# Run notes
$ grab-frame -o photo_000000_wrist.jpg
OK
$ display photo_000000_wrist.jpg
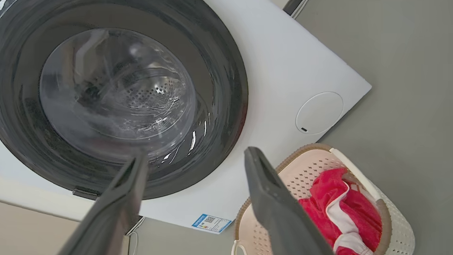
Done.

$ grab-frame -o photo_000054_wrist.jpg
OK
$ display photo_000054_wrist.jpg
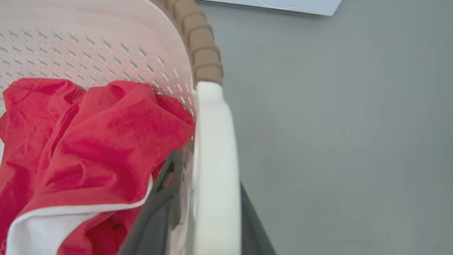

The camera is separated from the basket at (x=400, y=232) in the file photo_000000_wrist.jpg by 13.0 in.
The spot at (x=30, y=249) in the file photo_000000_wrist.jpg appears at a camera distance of 47.7 in.
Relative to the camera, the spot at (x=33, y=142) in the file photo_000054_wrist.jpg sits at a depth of 6.3 in.
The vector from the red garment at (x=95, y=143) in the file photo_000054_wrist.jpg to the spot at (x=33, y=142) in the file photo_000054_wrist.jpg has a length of 3.4 in.
